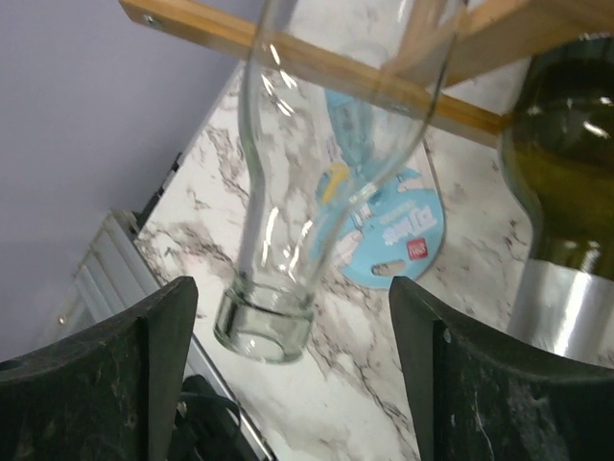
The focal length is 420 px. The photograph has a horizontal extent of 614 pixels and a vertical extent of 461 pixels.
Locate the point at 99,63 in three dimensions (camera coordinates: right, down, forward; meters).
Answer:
(-0.160, -0.128, 0.319)

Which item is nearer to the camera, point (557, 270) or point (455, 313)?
point (455, 313)

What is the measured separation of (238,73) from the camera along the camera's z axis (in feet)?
1.215

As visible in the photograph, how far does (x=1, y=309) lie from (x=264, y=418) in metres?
0.297

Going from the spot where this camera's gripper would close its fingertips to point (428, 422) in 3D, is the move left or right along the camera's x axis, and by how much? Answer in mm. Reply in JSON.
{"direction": "right", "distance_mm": 35}

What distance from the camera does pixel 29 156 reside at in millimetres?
330

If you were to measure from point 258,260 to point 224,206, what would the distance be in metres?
0.224

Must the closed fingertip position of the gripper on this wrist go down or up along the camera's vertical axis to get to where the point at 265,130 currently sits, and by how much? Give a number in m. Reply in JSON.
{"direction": "up", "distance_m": 0.049}

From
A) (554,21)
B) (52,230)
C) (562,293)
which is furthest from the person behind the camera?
(52,230)

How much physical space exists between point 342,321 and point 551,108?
0.593 ft

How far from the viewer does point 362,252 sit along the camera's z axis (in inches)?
10.58

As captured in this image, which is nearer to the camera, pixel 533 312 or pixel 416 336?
pixel 416 336

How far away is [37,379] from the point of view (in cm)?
6.3

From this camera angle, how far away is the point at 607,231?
0.415 feet

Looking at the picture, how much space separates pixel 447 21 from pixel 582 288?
92mm

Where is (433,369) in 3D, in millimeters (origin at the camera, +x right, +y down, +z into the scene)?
(30, 33, 98)

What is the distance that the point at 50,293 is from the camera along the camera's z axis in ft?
1.422

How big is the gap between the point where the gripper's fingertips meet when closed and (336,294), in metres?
0.133

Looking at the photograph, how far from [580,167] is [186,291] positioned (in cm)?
13.0

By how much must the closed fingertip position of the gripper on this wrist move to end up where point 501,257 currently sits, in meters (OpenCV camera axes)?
(0.110, -0.005, 0.077)

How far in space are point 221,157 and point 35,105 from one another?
0.462 feet

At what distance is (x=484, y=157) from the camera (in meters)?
0.237

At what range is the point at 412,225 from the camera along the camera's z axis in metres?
0.252

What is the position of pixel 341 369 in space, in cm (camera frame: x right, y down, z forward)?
(2.2, 9.0, 27.0)

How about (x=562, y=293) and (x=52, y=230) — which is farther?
(x=52, y=230)

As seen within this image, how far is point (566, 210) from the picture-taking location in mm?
132

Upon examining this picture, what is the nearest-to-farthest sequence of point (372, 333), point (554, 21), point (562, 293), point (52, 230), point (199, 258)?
point (554, 21)
point (562, 293)
point (372, 333)
point (199, 258)
point (52, 230)
